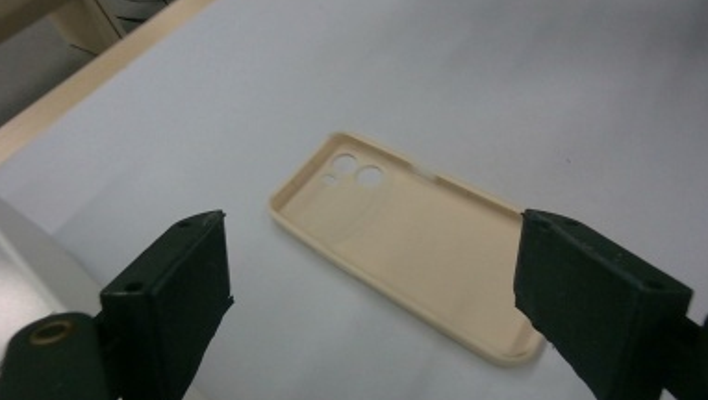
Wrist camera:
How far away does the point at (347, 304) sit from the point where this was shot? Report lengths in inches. roughly 8.5 inches
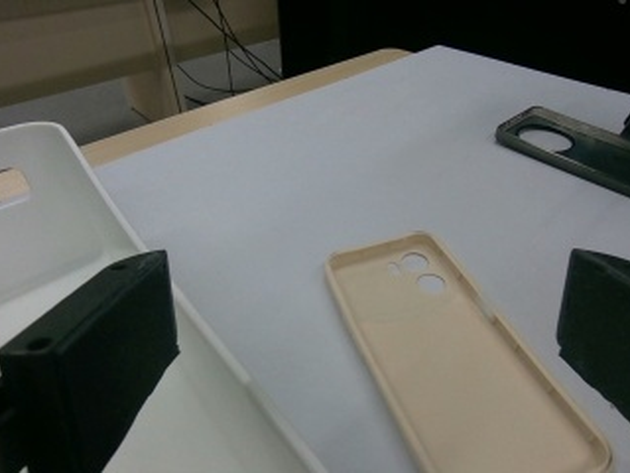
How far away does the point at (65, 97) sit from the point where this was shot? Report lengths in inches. roughly 90.5 inches
